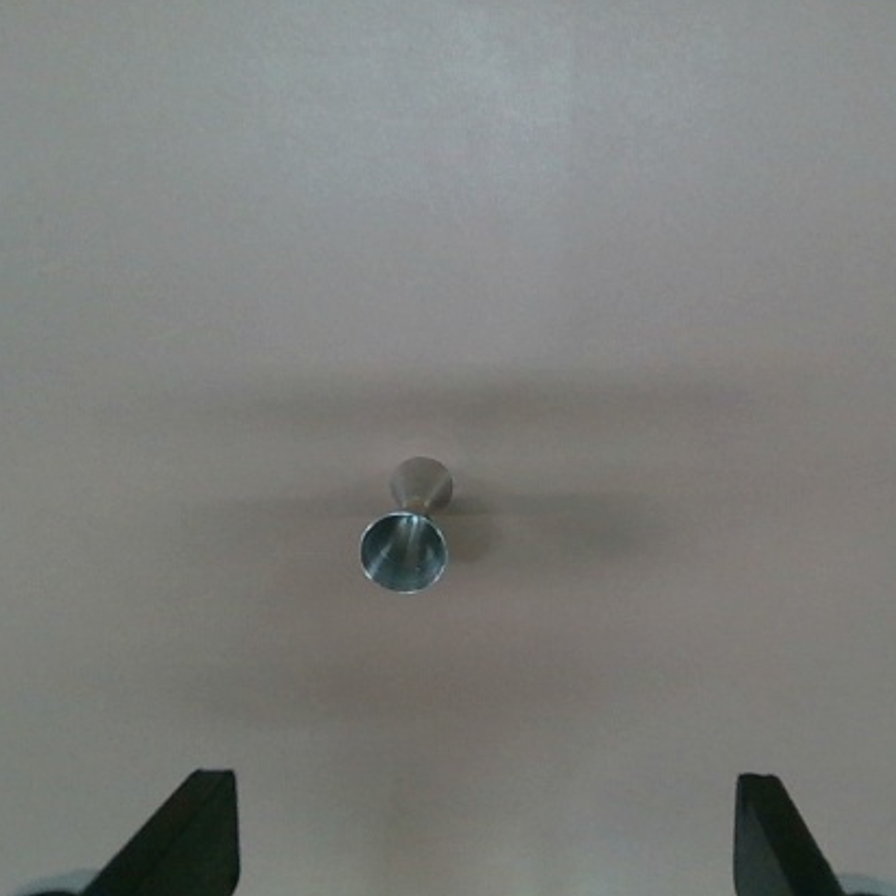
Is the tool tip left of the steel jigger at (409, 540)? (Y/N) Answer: N.
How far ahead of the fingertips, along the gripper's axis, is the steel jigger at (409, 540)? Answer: I'd say 0.301 meters.
